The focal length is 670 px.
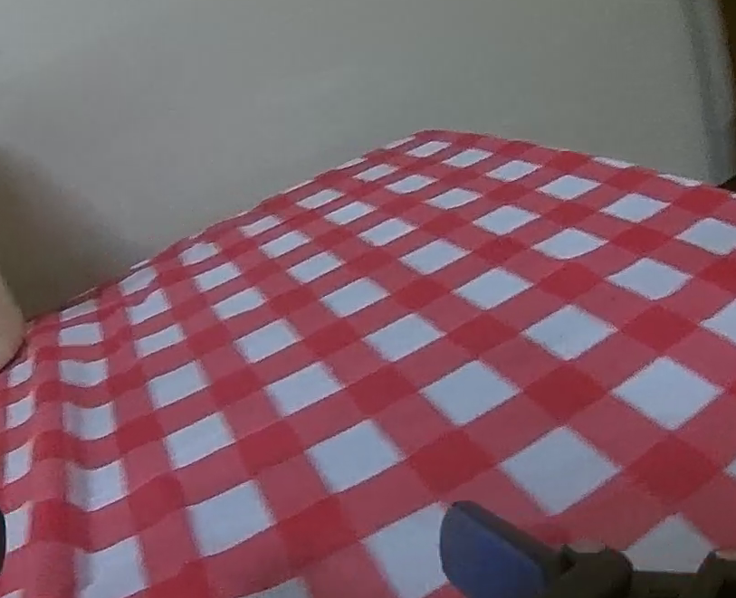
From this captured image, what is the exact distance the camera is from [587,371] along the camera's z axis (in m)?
0.27

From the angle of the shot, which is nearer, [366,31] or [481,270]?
[481,270]

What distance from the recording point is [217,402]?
1.102 feet

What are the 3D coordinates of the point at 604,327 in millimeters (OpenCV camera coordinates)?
(107, 11, 290)

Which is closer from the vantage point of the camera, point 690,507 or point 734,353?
point 690,507

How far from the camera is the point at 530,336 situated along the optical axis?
30.4cm

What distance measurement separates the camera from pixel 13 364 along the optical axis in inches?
18.28

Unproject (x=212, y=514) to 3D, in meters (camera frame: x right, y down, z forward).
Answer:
(-0.062, 0.088, 0.259)

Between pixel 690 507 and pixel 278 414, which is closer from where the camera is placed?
pixel 690 507

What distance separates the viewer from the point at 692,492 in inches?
7.73

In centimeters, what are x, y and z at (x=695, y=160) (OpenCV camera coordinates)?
(48.9, -20.4, 89.6)

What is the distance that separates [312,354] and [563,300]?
131 mm

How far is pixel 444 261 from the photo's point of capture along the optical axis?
15.63 inches

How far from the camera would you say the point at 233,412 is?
0.32 m

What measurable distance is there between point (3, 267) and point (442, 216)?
39.0 cm

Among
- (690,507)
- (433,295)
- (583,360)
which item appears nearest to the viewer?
(690,507)

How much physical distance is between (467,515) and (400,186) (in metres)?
0.43

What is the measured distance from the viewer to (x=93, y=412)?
1.186 ft

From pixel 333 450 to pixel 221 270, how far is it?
251mm

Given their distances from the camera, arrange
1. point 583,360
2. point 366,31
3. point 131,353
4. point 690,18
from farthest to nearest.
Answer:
point 690,18 → point 366,31 → point 131,353 → point 583,360

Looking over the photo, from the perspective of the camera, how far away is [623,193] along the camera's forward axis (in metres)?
0.40

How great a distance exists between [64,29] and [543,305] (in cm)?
46.2

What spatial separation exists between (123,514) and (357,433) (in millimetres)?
109
